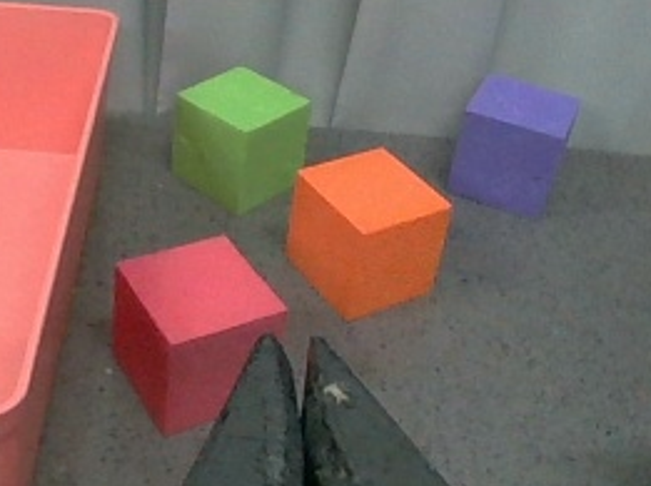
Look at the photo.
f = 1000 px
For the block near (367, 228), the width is 95 millimetres.
